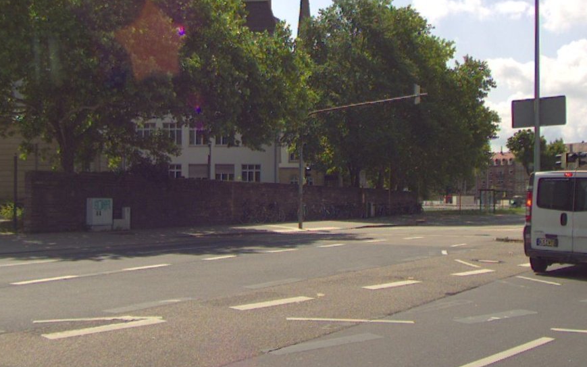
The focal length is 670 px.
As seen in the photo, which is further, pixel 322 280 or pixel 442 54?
pixel 442 54

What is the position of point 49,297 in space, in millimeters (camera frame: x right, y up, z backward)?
(-3390, -1518, -8908)

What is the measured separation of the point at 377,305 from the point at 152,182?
23209 millimetres

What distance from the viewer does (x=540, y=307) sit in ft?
29.6

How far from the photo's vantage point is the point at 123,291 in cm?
945

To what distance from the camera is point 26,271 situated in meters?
12.3

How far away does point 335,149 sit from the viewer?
49.1m

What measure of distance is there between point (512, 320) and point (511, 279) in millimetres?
3924

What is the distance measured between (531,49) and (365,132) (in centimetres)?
2365

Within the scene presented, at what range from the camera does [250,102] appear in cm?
3044

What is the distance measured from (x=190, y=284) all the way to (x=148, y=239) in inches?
512

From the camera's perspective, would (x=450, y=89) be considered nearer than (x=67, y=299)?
No

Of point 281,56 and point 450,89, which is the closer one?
point 281,56

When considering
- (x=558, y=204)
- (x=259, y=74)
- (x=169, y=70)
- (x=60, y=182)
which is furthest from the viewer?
(x=259, y=74)

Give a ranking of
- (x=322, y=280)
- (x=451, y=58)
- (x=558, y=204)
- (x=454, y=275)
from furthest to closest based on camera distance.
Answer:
1. (x=451, y=58)
2. (x=558, y=204)
3. (x=454, y=275)
4. (x=322, y=280)

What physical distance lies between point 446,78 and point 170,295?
5336 centimetres

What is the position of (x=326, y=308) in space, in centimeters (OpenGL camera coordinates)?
(39, -151, -846)

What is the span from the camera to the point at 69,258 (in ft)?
49.9

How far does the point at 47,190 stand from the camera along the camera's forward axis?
82.5 ft

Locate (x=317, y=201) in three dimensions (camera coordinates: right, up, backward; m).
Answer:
(1.44, -1.19, -44.74)

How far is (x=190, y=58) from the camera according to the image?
24503 mm

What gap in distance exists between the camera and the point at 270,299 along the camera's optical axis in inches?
352

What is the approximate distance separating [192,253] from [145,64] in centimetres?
873
